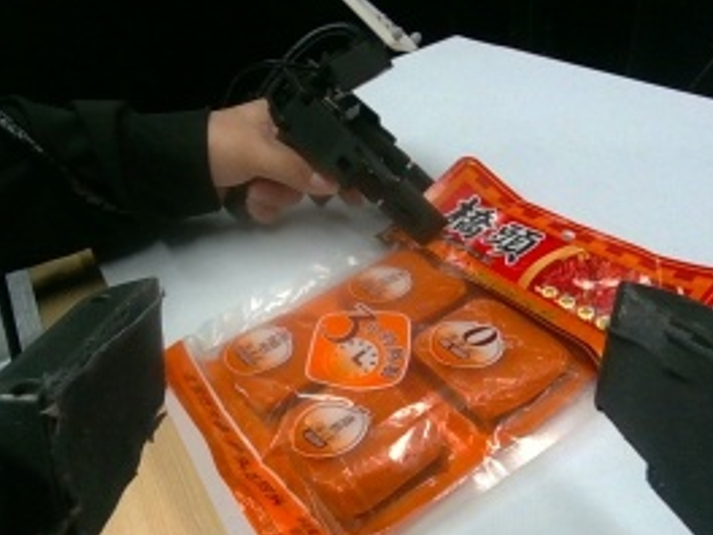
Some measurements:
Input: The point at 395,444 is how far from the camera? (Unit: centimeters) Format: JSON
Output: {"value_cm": 26.4}
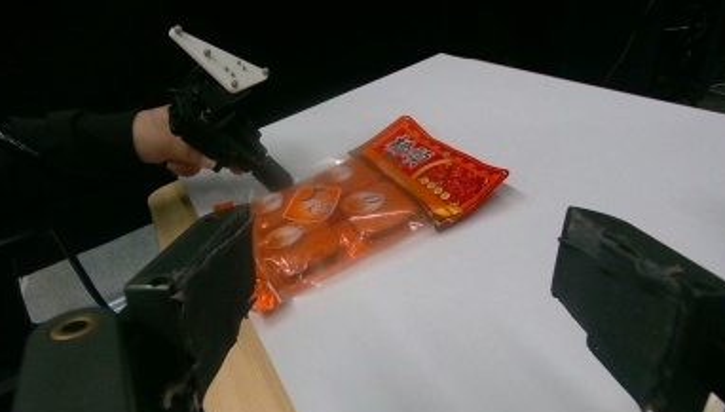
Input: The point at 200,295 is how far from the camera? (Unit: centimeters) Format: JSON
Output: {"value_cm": 6.9}
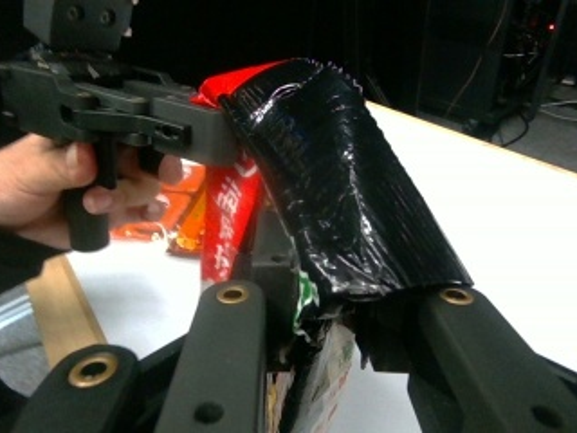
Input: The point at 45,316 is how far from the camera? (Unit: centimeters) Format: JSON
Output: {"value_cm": 38.5}
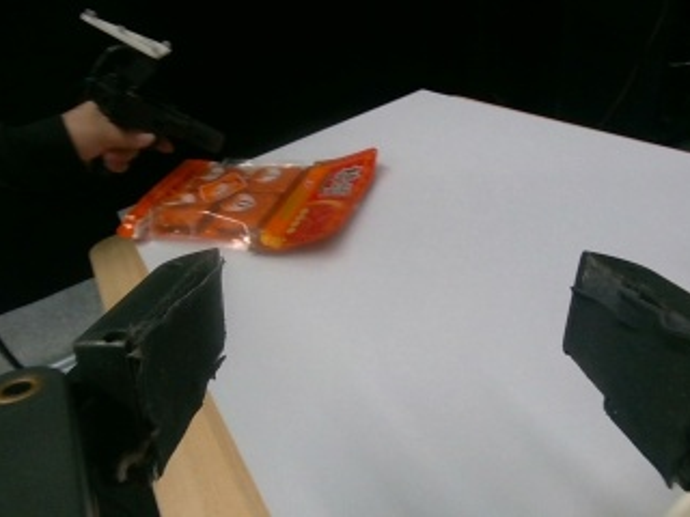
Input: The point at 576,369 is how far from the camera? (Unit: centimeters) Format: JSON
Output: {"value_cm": 28.6}
